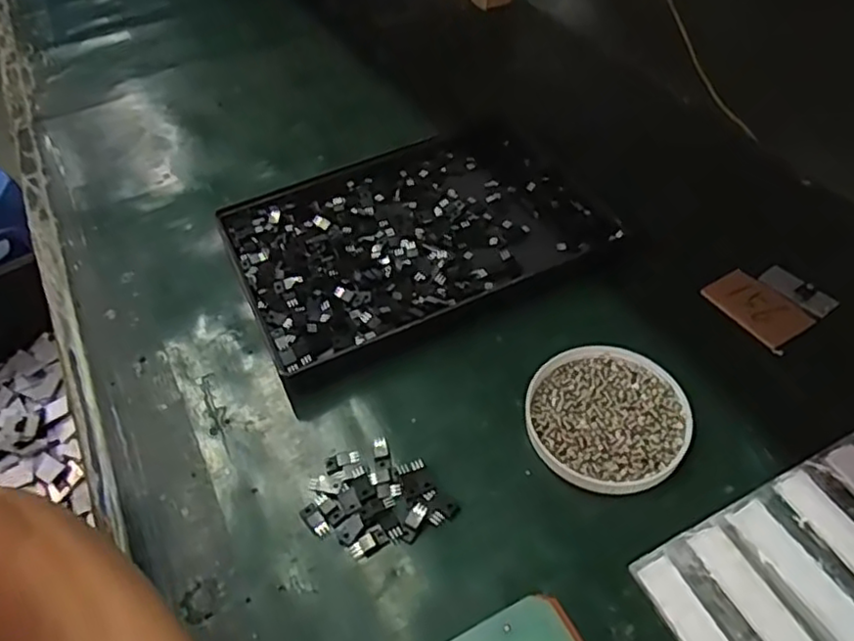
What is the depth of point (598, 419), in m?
0.414
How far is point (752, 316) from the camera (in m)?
0.478
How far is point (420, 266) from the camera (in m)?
0.531
